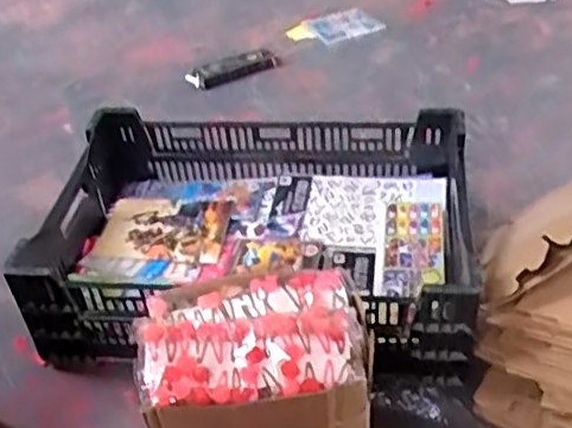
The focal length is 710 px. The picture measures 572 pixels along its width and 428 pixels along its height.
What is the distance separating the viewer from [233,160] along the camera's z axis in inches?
47.62

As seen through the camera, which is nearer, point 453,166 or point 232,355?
point 232,355

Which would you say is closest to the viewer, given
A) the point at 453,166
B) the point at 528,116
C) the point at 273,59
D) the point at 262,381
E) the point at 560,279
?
the point at 262,381

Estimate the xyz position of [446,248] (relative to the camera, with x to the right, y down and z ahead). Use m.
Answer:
(0.228, 0.049, 1.016)

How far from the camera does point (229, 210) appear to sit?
3.736ft

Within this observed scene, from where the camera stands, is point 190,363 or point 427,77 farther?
point 427,77

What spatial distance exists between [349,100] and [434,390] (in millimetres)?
744

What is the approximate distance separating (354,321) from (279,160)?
0.496 metres

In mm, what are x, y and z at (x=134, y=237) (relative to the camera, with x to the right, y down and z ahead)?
(-240, 38, 1128)

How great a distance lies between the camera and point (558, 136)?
1415mm

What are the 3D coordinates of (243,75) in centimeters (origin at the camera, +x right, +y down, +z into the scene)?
(-9.4, -30.8, 160.0)

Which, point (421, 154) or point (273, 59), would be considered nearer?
point (421, 154)

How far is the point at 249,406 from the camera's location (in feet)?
2.249

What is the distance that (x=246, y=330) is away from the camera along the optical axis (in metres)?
0.719

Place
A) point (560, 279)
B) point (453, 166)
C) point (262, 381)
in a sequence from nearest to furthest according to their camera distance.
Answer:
point (262, 381) → point (560, 279) → point (453, 166)

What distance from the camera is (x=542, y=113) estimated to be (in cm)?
148.5

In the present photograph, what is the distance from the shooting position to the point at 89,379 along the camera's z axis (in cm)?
100.0

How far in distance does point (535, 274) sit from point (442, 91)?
0.774m

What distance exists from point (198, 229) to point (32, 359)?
0.313 m

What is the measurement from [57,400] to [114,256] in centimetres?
23.0

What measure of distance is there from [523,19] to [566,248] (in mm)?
1072

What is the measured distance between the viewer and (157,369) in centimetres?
70.2

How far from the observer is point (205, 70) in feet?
5.194
